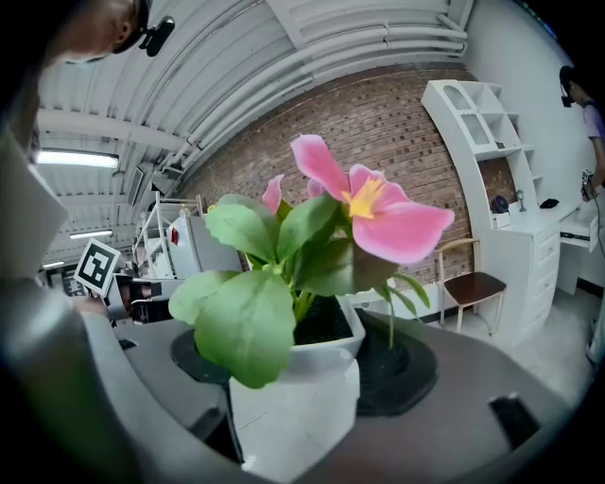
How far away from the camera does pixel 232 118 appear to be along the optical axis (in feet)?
4.03

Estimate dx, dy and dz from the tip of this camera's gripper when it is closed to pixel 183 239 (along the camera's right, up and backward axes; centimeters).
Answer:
(-109.5, 4.5, -99.0)

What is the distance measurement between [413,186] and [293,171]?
1075 millimetres

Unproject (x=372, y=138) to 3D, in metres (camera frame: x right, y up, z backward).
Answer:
(0.607, 0.870, -1.012)

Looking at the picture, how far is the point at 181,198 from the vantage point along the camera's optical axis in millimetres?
2112

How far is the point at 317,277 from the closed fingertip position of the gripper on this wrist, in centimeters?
5.0

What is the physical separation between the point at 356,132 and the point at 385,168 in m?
0.42

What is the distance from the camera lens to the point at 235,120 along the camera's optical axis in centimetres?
128.5

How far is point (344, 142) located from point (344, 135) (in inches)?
2.78

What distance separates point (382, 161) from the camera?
101.4 cm

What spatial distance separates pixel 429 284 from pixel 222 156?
2.75 metres

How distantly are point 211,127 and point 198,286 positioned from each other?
210.0 cm

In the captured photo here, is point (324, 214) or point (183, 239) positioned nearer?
point (324, 214)

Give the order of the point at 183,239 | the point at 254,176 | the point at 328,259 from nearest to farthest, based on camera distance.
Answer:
the point at 328,259 → the point at 183,239 → the point at 254,176

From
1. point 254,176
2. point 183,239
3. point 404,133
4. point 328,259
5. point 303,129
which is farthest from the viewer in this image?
point 254,176

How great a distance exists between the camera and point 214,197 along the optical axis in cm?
174.8

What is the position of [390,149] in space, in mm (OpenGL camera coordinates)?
(741, 750, -973)

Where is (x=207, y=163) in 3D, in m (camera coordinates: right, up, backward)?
(-1.443, 1.147, -1.772)

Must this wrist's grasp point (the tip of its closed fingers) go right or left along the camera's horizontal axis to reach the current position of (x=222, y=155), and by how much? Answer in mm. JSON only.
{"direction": "left", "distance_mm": 1093}

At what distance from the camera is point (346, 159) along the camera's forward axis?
1119 millimetres

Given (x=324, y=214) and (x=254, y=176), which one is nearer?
(x=324, y=214)

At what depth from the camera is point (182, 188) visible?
2.09m

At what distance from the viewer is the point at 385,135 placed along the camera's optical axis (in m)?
0.97

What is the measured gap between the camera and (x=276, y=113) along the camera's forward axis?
51.47 inches

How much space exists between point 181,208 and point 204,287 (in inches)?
65.87

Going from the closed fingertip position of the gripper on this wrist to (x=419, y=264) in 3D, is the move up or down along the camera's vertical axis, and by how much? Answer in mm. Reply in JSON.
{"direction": "down", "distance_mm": 160}
